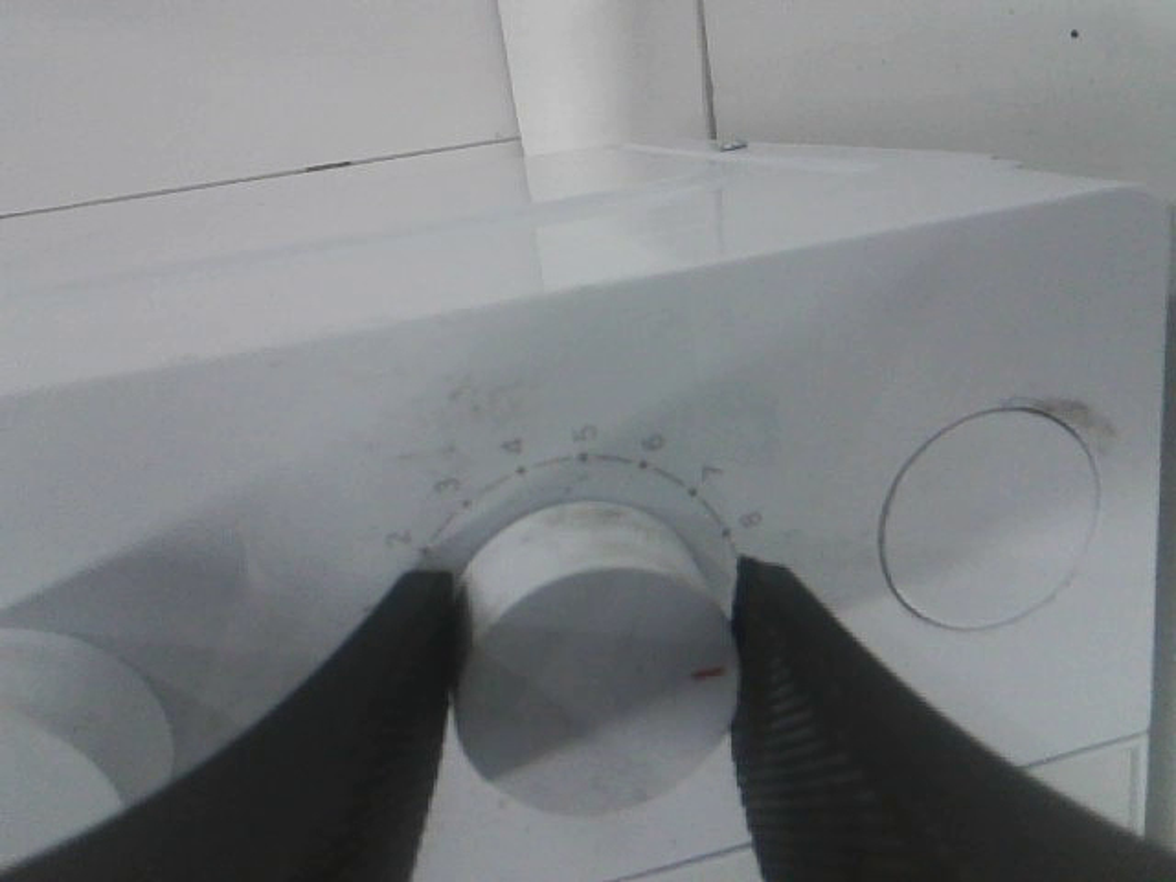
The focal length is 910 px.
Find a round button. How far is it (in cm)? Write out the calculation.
Position in the image: (991, 520)
Endpoints: (910, 611), (1068, 427)
Apparent size = √((1068 - 910)² + (611 - 427)²) = 243 px
Physical size ≈ 3.6 cm
Depth = focal length × physical size / apparent size = 910 × 3.6 / 243 = 13.5 cm
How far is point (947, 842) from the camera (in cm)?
6.3
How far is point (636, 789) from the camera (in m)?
0.118
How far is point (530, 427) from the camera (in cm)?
12.1
